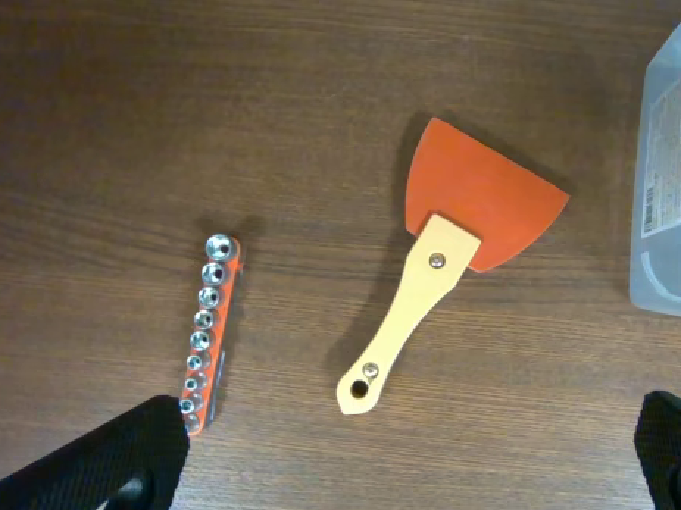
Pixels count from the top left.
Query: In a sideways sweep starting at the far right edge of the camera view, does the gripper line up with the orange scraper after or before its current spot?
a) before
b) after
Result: a
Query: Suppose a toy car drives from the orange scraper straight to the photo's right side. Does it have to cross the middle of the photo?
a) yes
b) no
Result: b
